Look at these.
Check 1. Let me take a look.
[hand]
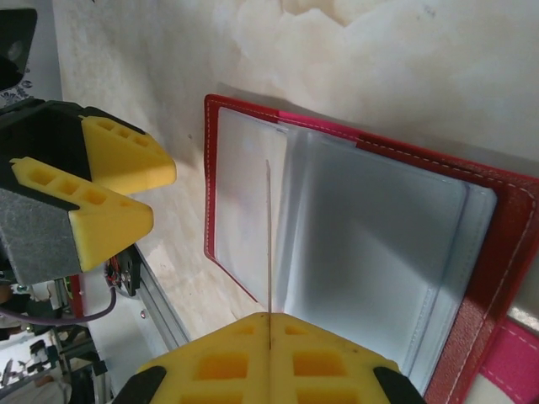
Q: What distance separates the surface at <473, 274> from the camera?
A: 94 mm
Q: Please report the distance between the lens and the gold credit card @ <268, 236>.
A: 162 mm
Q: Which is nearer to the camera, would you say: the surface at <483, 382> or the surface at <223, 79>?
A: The surface at <483, 382>
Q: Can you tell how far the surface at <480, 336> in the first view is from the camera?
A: 96 mm
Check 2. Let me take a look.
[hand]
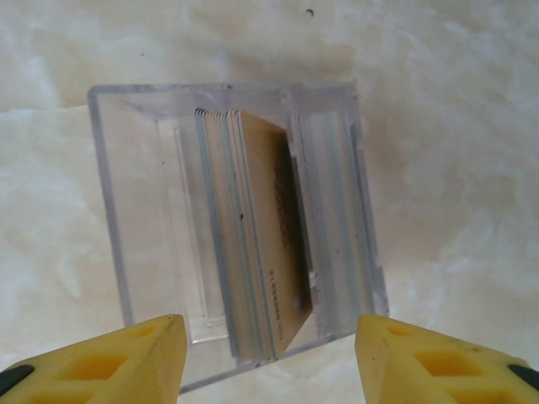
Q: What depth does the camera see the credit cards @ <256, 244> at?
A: 111 mm
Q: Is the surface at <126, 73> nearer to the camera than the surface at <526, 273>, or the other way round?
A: The surface at <126, 73>
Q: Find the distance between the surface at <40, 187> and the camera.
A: 156 mm
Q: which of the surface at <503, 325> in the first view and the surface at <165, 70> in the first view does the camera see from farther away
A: The surface at <165, 70> in the first view
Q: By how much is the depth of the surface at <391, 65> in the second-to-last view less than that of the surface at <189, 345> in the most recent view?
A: 62 mm
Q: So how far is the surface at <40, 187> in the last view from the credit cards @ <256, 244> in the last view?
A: 116 mm
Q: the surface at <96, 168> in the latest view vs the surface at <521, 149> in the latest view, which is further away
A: The surface at <521, 149> in the latest view
